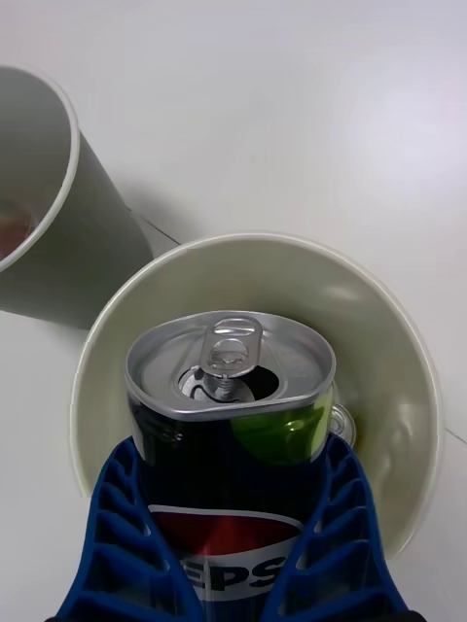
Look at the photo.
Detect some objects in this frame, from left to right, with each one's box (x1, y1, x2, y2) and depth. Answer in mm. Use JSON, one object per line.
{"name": "beige trash bin", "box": [70, 233, 443, 557], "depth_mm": 274}
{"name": "silver can", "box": [329, 404, 357, 447], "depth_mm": 319}

